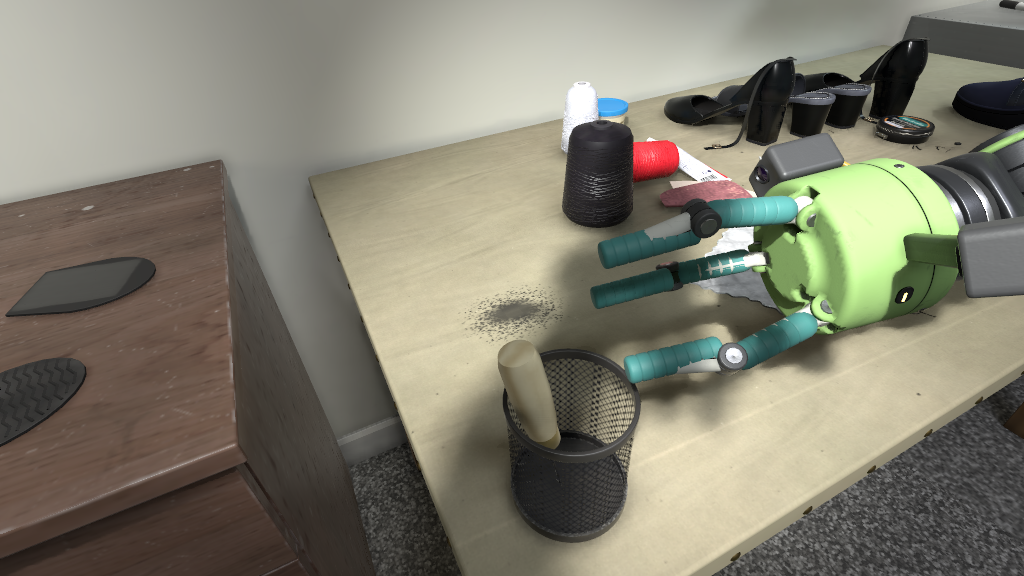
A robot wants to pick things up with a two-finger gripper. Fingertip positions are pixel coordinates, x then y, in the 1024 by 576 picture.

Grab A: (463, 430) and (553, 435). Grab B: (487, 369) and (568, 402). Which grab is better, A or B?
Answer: B

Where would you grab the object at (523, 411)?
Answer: [[485, 379], [566, 384]]

